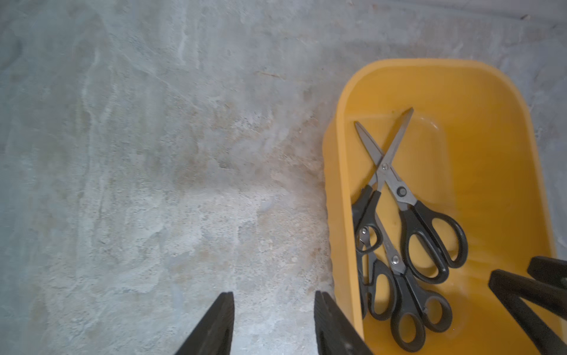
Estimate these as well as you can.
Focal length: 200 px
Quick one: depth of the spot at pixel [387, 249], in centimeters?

19.5 centimeters from the camera.

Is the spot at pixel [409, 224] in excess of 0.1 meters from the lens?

yes

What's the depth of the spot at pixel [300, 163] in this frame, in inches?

Approximately 8.0 inches.

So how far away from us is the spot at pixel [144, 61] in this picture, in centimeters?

19.6 centimeters, roughly.

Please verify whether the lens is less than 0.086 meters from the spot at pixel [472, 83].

no

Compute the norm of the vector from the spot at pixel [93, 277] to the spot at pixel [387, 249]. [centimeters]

Approximately 27.2 centimeters.

